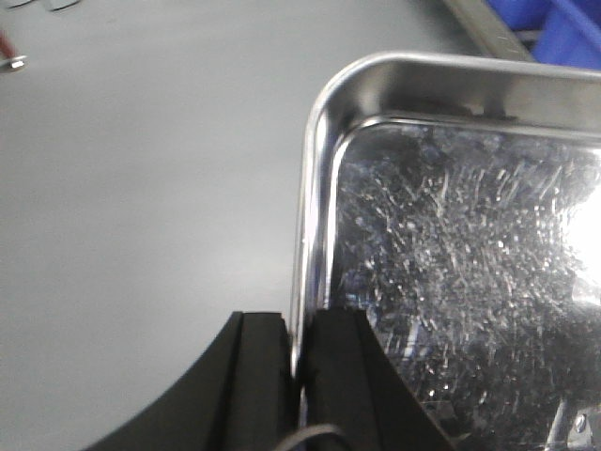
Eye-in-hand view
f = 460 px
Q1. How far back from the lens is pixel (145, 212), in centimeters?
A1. 132.2cm or so.

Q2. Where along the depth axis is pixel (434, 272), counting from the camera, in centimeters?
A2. About 16.5cm.

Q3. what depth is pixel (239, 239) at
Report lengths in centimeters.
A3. It's about 128.3cm away.

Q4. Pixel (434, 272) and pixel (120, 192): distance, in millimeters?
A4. Best guess: 1408mm.

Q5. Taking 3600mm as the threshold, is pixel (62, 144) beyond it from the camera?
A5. No

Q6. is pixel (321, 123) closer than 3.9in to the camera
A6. No

